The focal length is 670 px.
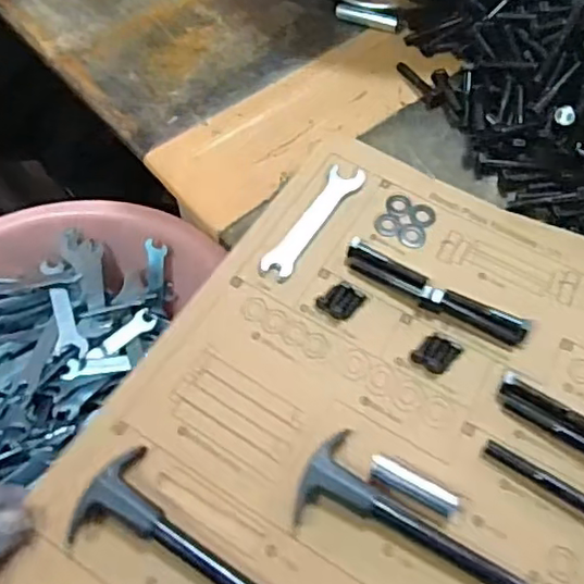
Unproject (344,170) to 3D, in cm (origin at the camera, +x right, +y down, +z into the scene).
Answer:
(4.1, -9.6, 50.9)

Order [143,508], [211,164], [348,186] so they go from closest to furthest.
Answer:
[143,508] → [348,186] → [211,164]

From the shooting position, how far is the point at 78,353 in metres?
0.64

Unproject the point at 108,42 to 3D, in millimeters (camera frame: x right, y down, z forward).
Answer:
(-184, -251, 654)

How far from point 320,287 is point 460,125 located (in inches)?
8.77

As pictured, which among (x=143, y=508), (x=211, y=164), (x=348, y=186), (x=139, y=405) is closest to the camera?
(x=143, y=508)

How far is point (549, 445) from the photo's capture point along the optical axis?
41.0cm

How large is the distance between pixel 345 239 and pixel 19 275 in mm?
360

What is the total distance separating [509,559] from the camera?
38.0 centimetres

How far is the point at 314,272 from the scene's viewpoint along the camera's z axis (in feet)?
1.54

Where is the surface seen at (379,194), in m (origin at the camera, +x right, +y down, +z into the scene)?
(0.067, -0.076, 0.502)

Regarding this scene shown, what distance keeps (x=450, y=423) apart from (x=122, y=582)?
0.20 metres

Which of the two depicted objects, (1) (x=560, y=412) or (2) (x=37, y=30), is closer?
(1) (x=560, y=412)

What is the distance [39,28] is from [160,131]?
220 mm

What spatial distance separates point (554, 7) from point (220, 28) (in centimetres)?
33.0

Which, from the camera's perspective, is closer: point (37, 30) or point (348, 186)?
point (348, 186)

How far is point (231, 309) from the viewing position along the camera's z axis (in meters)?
0.46

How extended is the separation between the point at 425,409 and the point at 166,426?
0.515 feet

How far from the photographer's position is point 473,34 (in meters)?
0.56

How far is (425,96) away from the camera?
0.59m

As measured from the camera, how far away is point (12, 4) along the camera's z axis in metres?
0.71

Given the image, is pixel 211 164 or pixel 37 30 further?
pixel 37 30

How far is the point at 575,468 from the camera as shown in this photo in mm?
403
